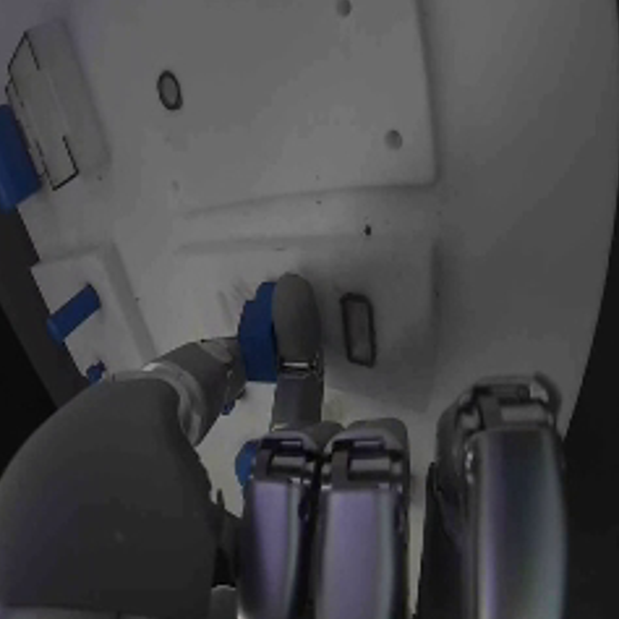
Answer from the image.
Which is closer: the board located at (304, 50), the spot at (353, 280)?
the board located at (304, 50)
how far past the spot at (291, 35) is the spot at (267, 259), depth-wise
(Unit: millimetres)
approximately 41 mm
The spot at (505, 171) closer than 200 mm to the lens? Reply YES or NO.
YES
